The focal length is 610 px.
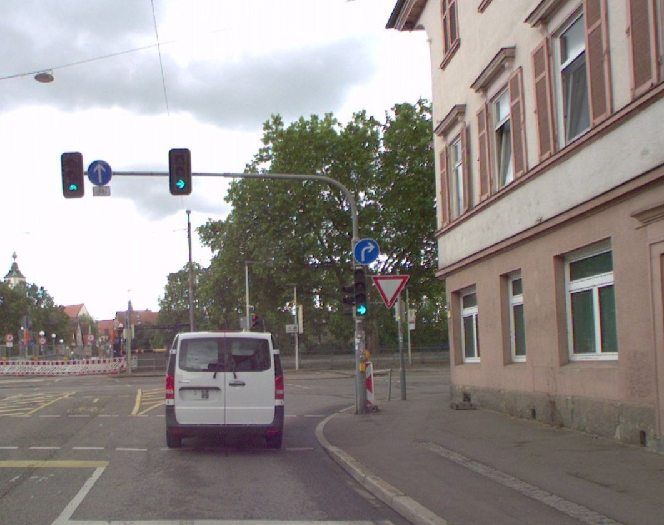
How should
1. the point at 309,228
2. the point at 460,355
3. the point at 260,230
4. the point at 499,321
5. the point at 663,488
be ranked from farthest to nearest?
the point at 309,228 > the point at 260,230 > the point at 460,355 > the point at 499,321 > the point at 663,488

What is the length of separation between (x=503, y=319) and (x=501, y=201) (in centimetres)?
236

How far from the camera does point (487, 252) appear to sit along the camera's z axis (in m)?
14.0

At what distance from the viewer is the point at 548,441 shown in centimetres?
960

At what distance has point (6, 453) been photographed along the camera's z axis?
794 cm

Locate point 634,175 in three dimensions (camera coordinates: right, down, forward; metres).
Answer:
(3.84, -1.04, 9.35)

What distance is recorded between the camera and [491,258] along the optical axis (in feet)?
46.1

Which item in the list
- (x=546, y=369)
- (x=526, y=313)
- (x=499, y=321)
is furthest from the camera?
(x=499, y=321)

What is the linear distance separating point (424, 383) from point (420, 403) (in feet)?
26.5

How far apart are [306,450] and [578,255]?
5591mm

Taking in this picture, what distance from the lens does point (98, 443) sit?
30.1 feet

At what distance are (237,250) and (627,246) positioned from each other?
3266cm

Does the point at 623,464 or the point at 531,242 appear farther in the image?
the point at 531,242

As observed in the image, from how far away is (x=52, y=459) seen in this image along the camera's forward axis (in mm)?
7544

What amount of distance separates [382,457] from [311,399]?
1032 cm

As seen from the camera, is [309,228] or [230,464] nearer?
[230,464]

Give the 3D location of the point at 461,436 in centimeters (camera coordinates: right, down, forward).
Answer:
(199, 283, 1023)

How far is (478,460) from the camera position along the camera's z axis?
817cm

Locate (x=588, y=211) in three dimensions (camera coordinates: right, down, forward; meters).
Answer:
(3.72, -0.68, 10.55)

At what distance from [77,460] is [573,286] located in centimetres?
857

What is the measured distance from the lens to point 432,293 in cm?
4721

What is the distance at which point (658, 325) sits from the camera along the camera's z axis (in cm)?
895

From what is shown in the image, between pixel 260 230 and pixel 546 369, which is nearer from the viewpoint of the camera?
pixel 546 369
